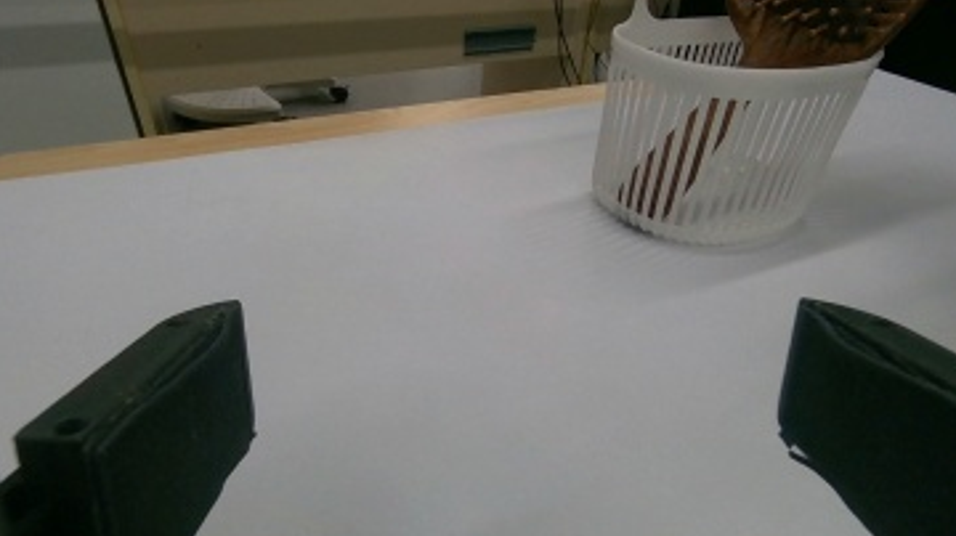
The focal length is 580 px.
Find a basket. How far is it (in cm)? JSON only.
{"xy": [718, 131], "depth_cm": 26.5}
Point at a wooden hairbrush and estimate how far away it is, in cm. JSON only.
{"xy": [816, 17], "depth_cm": 26.9}
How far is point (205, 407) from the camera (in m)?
0.076
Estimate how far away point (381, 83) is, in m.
2.141
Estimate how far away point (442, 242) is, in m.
0.302
